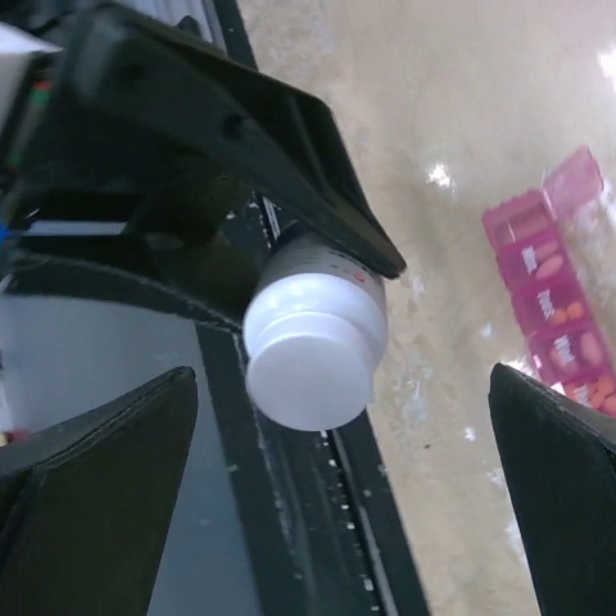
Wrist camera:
> lateral offset of the white bottle at pixel (315, 330) from the gripper fingers, in centimeters? Digits only. Use signs: + is right.
-0.8
> How far must the end effector move forward until its tips are level with the white bottle at pixel (315, 330), in centimeters? Digits only.
0.9
> Does the pill at pixel (590, 349) lie on the left-hand or right-hand side of the gripper?
right
> From the tips of the fingers, how far forward along the approach axis is the pill at pixel (590, 349), in centimeters? Digits only.
8.3
> Can you tell me the distance from the gripper's fingers to the lid at pixel (308, 379), in centimeters? Digits only.
1.1
